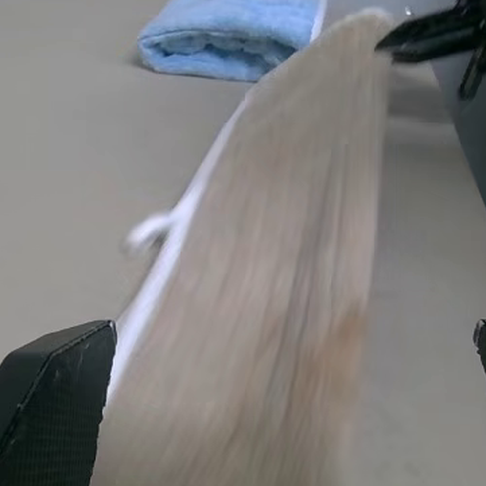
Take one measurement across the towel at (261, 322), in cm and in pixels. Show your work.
Physical span ≈ 10.9 cm
Edge pixels: (135, 296), (360, 343)
Apparent span = √((360 − 135)² + (343 − 296)²) = 230 px
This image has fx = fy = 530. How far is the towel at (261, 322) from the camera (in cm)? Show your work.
Depth = focal length × physical span / apparent span = 530 × 10.9 / 230 = 25.1 cm
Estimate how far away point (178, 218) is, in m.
0.301
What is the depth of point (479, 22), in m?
0.351
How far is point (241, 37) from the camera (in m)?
0.453
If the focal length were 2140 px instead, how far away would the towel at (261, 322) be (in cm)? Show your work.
Depth = focal length × physical span / apparent span = 2140 × 10.9 / 230 = 101.4 cm
